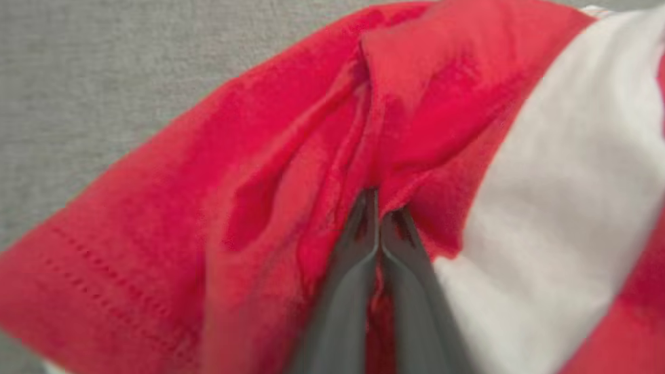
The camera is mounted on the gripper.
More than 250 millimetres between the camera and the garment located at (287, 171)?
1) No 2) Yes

1)

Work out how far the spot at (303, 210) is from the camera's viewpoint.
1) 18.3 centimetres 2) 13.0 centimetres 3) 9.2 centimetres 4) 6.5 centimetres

3)

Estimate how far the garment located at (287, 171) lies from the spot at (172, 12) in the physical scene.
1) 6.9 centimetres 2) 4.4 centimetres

1)

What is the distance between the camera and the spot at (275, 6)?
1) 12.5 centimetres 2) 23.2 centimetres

1)

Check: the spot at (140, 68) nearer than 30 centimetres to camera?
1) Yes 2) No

1)

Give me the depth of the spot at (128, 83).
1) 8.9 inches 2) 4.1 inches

2)

